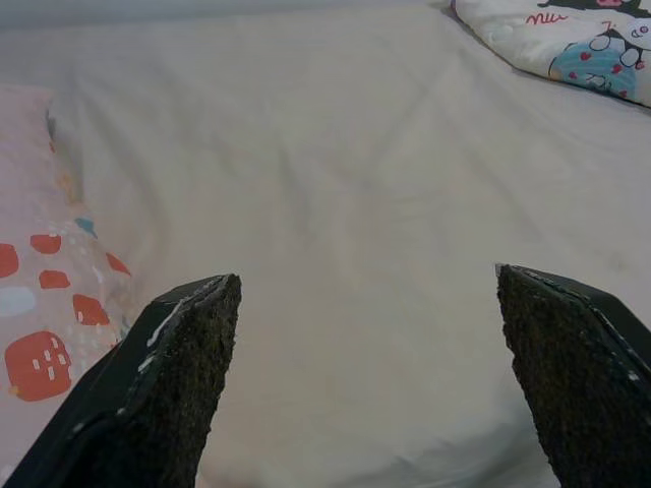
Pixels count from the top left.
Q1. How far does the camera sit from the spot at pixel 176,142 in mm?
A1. About 588 mm.

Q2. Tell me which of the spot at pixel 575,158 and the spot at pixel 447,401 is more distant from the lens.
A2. I think the spot at pixel 575,158.

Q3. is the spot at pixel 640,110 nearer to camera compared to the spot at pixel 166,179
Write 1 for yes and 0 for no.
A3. 0

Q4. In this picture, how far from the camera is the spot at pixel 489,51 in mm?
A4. That's 761 mm.

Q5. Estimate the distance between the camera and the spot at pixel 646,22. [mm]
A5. About 595 mm from the camera.

